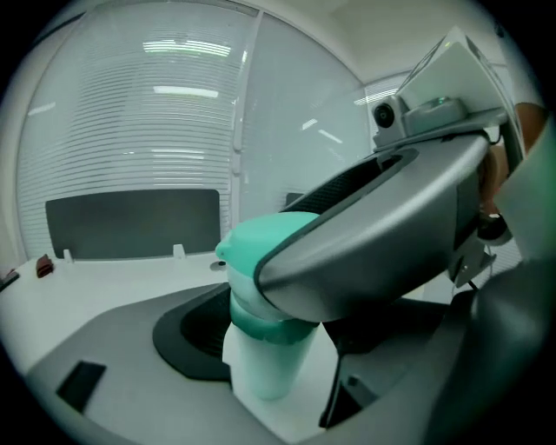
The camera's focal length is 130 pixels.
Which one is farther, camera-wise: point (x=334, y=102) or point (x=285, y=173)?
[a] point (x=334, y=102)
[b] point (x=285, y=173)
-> a
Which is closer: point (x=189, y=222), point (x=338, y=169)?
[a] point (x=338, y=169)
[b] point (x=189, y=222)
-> b
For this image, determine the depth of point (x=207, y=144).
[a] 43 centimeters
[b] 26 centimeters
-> a
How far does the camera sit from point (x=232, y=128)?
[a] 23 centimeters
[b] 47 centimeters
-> b
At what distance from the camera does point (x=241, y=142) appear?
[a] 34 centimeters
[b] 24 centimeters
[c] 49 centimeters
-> c
